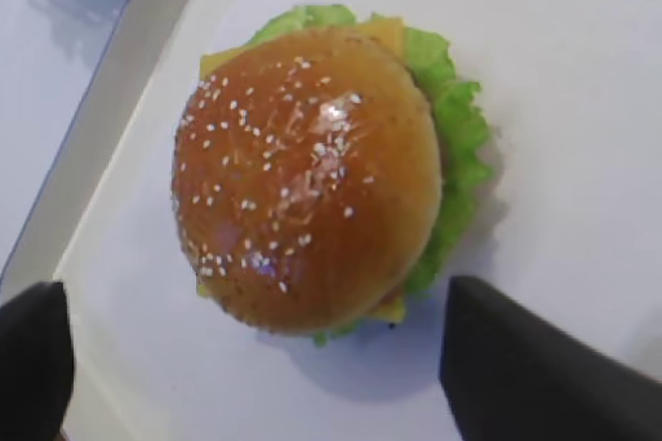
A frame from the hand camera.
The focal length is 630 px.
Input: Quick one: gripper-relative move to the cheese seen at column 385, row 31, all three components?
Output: Right 41 millimetres, up 48 millimetres, forward 95 millimetres
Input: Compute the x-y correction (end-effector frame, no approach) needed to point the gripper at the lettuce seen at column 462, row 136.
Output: Right 66 millimetres, up 18 millimetres
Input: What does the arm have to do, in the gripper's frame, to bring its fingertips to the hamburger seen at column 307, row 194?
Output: Right 14 millimetres, up 14 millimetres, forward 46 millimetres
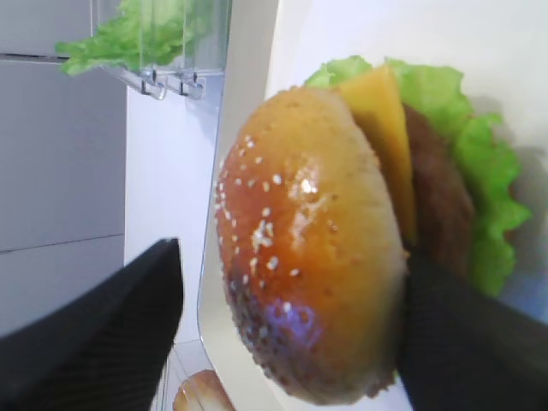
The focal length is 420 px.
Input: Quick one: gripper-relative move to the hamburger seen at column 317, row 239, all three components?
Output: Right 8 millimetres, up 26 millimetres, back 22 millimetres
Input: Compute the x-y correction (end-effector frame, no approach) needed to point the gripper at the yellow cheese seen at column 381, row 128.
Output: Right 27 millimetres, up 44 millimetres
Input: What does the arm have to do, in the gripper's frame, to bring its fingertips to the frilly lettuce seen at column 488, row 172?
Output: Right 61 millimetres, up 29 millimetres, forward 12 millimetres
